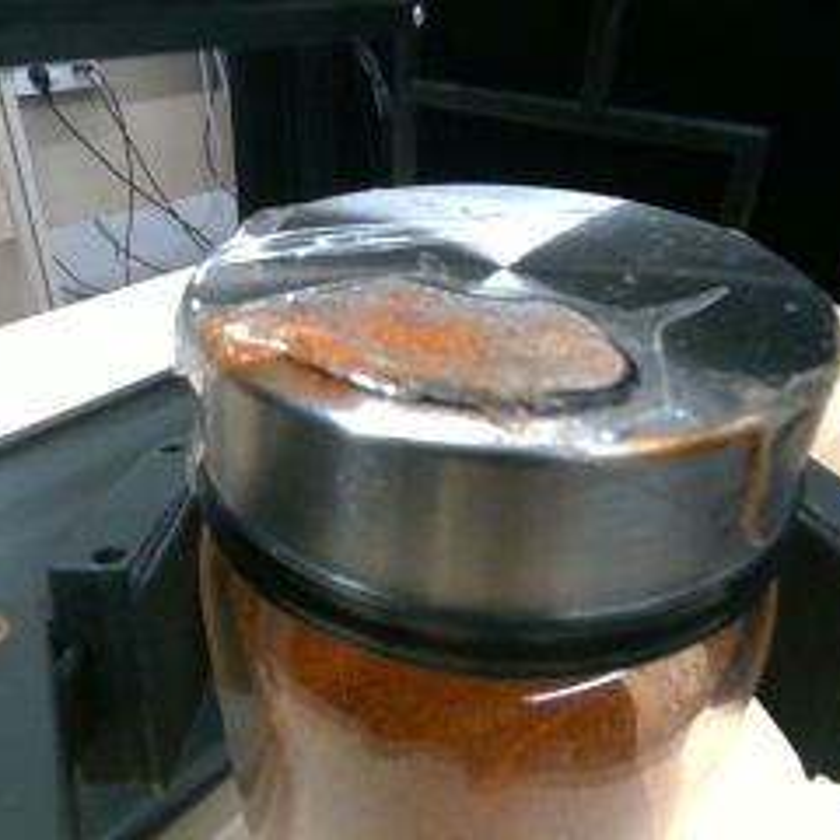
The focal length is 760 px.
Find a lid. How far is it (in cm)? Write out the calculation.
Location: (509, 369)
Endpoints: (201, 428), (813, 428)
Apparent span = 813 - 201 = 612 px
Actual span ≈ 5.3 cm
Depth = focal length * actual span / apparent span = 760 * 5.3 / 612 = 6.6 cm
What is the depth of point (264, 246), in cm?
8.4
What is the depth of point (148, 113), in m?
1.68
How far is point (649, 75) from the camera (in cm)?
102.0
